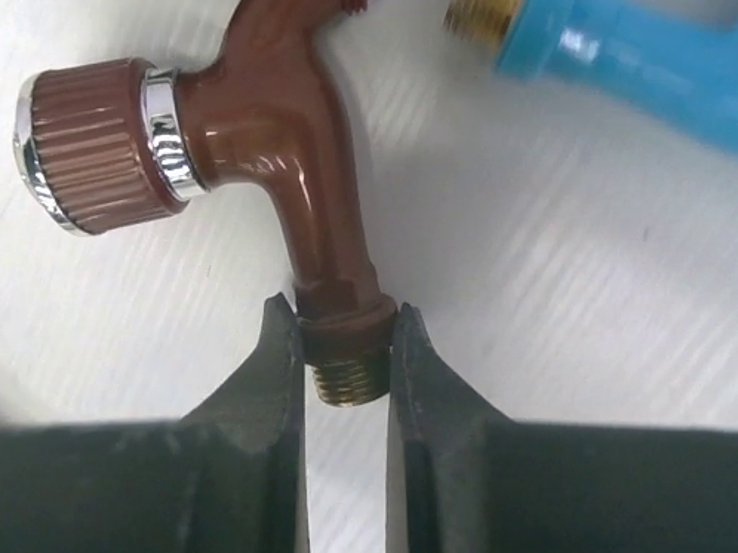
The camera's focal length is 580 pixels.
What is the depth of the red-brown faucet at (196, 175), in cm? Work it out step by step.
Real size ≈ 6.8 cm
Opposite edges: (29, 192), (352, 161)
Apparent size = √((352 - 29)² + (192 - 161)²) = 324 px
Distance = focal length · real size / apparent size = 580 · 6.8 / 324 = 12.2 cm
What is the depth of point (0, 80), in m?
0.16
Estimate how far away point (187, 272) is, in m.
0.16
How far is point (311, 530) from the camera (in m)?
0.17
